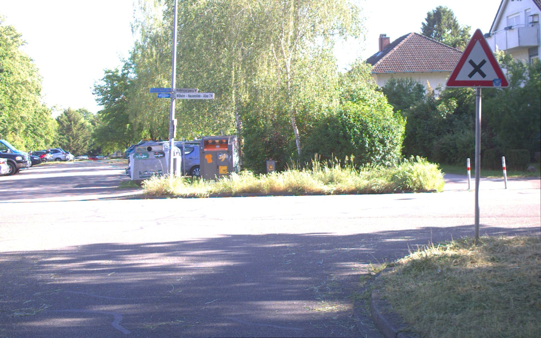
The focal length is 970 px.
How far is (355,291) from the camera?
400 inches

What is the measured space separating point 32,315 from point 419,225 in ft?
30.8

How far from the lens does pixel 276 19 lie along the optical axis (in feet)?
117

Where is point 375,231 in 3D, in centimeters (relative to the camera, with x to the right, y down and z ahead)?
(179, 110, 1622)

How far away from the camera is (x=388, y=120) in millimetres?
34418

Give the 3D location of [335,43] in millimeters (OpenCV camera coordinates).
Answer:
(2536, -4583, 36495)

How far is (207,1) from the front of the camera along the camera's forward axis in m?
39.1

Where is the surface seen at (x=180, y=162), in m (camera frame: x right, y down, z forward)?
(-2.92, -0.09, 32.01)

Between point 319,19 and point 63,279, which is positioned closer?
point 63,279

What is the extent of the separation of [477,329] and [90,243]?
30.6 feet

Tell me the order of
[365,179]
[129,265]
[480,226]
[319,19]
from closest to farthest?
1. [129,265]
2. [480,226]
3. [365,179]
4. [319,19]

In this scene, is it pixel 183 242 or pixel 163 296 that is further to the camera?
pixel 183 242

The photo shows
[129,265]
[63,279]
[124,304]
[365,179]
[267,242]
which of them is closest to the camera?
[124,304]

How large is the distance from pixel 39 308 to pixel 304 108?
2580 centimetres

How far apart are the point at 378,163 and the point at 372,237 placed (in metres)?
15.9

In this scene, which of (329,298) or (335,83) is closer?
(329,298)

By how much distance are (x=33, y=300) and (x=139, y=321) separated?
1.81 meters

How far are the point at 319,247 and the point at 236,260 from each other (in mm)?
1820

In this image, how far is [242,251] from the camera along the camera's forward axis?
1389 cm

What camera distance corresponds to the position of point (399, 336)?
756 cm

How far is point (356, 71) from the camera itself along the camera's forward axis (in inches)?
1639

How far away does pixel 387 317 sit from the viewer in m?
8.21

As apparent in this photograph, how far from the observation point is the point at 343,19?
38481mm
